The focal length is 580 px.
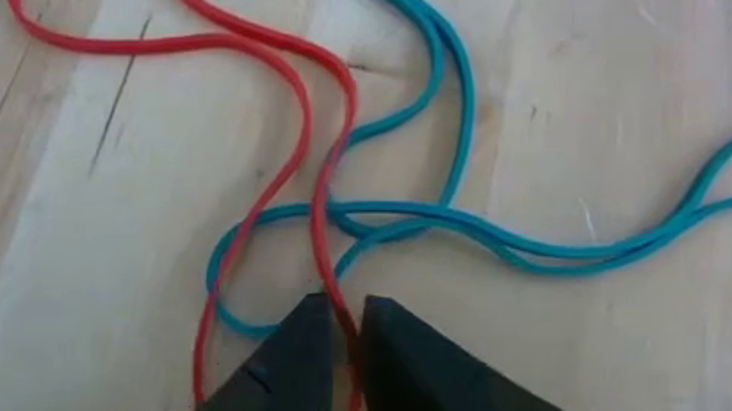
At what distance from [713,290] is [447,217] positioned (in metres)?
0.05

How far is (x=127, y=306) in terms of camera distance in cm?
10.2

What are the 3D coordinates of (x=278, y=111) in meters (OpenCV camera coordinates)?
(-0.018, -0.019, 0.115)

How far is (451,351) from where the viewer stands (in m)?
0.08

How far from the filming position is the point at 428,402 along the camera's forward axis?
0.238 ft

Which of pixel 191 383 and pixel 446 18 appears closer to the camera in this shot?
pixel 191 383

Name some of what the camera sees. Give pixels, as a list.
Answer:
- red band [319, 230]

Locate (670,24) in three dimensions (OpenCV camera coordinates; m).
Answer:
(0.063, -0.038, 0.129)

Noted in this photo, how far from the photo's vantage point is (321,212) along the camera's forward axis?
10.9 cm

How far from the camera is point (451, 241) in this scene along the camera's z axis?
4.40 inches

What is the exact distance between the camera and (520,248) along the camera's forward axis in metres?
0.11

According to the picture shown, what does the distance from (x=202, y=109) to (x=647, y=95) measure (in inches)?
3.53

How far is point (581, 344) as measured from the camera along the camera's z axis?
0.358 ft

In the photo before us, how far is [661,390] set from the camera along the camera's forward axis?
4.27 inches

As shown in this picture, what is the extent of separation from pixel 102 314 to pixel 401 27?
82 mm

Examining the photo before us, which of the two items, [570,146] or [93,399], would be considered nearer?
[93,399]

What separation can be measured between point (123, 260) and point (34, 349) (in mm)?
22
